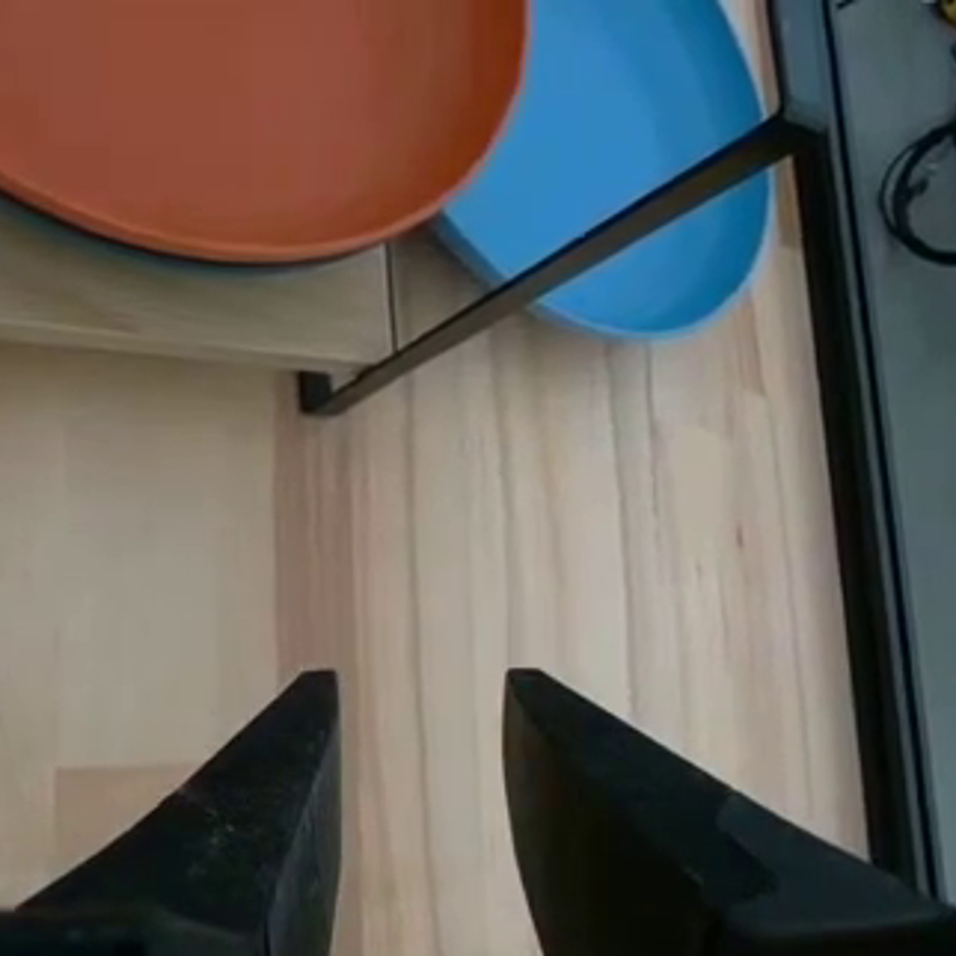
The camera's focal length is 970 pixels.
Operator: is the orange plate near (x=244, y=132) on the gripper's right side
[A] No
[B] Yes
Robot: [A]
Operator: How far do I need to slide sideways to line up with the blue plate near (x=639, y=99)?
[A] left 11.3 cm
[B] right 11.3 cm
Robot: [B]
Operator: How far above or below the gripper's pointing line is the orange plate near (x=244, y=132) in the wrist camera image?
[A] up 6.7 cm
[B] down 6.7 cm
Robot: [A]
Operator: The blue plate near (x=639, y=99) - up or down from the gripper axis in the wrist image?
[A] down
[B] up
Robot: [B]
